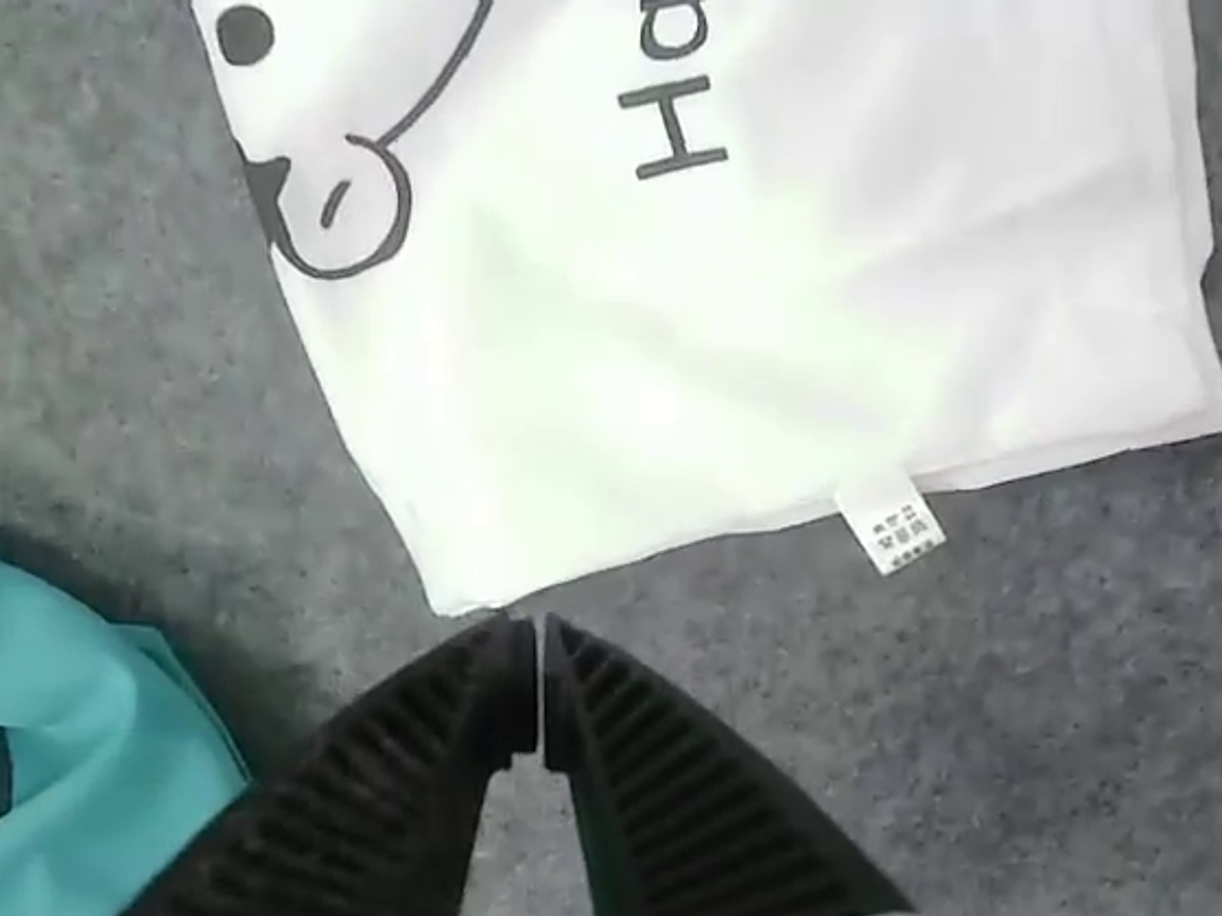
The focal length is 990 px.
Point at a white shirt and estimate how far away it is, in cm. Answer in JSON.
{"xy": [737, 287], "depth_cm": 19.2}
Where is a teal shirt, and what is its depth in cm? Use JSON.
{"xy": [38, 724], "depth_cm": 20.2}
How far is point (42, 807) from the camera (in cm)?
19.9
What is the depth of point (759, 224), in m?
0.189
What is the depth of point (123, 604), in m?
0.231
